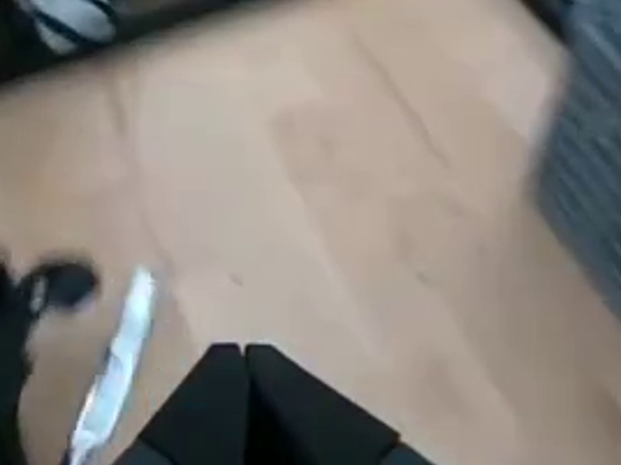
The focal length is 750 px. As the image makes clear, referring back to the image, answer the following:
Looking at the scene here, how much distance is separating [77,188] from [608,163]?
1.021 ft

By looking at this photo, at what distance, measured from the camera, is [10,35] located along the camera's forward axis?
1.677 ft

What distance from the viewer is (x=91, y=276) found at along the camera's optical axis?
0.363 metres

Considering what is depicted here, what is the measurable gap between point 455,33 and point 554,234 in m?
0.174

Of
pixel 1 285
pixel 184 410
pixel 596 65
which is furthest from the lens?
pixel 596 65

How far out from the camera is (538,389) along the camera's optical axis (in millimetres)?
407

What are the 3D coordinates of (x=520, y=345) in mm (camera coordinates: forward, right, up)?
(421, 107, -60)

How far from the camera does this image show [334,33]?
559 millimetres

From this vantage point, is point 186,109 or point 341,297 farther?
point 186,109

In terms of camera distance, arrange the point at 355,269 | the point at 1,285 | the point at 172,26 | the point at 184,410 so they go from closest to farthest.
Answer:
the point at 184,410 → the point at 1,285 → the point at 355,269 → the point at 172,26

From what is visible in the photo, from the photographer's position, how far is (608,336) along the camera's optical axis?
1.389 feet

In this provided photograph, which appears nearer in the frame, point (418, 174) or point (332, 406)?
point (332, 406)

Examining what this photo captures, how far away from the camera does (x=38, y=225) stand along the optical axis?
1.534 feet

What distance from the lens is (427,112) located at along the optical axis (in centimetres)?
51.4

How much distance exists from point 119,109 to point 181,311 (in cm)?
17.3

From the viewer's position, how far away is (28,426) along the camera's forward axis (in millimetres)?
393

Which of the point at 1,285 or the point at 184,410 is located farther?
the point at 1,285

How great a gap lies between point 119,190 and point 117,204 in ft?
0.037

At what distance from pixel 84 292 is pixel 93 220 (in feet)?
0.395

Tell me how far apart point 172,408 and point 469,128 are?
449 mm

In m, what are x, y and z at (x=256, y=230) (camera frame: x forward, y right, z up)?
(0.465, -0.035, 0.001)

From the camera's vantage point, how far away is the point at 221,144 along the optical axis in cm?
50.3

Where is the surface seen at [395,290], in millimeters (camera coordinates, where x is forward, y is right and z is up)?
(440, 45, -33)
